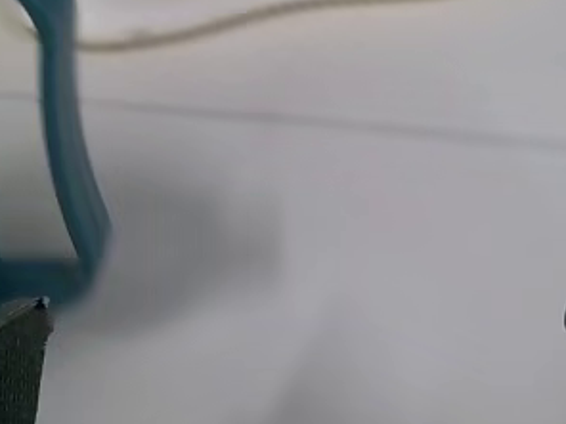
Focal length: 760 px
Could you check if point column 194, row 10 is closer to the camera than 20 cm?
No.

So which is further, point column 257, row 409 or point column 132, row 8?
In terms of distance to the camera, between point column 257, row 409 and point column 132, row 8 the larger belongs to point column 132, row 8.

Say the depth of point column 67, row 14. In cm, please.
The depth of point column 67, row 14 is 14.2 cm.

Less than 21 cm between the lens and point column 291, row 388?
Yes.

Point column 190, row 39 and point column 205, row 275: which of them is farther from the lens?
Of point column 190, row 39 and point column 205, row 275, the one farther from the camera is point column 190, row 39.

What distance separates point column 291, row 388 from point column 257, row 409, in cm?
The 3D distance between point column 291, row 388 and point column 257, row 409 comes to 1.0 cm.

